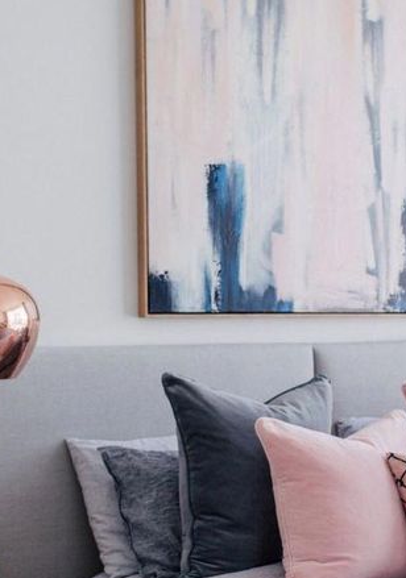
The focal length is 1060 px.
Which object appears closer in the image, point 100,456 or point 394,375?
point 100,456

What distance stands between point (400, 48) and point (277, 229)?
0.79 m

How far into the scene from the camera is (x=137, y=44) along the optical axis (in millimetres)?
2946

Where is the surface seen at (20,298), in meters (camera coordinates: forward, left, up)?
(2.20, 0.37, -0.02)

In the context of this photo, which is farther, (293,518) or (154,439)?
(154,439)

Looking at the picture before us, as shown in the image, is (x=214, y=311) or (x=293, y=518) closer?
(x=293, y=518)

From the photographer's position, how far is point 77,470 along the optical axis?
2.67m

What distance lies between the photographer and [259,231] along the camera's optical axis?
3.09 m

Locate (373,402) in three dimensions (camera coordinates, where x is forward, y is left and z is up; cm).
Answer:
(313, -51, -34)

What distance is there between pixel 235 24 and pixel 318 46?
0.98 feet

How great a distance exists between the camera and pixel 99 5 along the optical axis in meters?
2.93

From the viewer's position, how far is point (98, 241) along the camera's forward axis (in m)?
2.89

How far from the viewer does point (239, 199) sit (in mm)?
3065

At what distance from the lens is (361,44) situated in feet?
10.9

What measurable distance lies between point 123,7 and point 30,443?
122 cm

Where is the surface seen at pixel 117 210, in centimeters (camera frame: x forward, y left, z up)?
(292, 23, 22)

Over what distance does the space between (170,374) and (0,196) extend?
2.19 feet

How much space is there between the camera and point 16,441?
8.65 ft

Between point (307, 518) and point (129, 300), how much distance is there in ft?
2.96

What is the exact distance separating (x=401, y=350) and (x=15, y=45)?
4.70 feet

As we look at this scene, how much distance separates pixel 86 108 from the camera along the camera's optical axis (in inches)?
114
